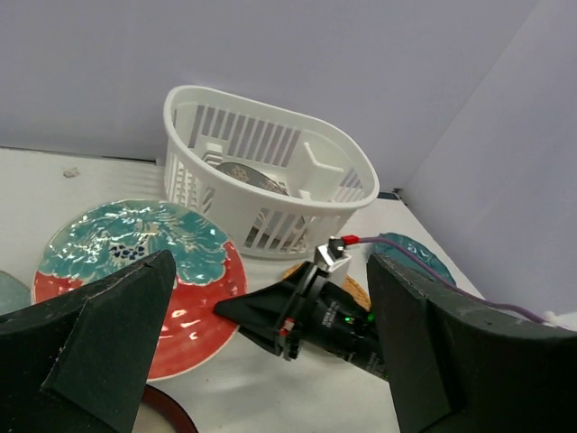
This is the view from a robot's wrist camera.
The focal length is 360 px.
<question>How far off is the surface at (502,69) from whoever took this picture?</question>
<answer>Estimated at 85 cm.</answer>
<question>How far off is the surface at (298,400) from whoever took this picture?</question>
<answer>Estimated at 46 cm.</answer>
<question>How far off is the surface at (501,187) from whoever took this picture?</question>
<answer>Estimated at 84 cm.</answer>
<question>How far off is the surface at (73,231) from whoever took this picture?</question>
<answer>Estimated at 37 cm.</answer>
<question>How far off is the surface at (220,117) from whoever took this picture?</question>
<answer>Estimated at 74 cm.</answer>
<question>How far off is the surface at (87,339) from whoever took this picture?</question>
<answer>Estimated at 9 cm.</answer>
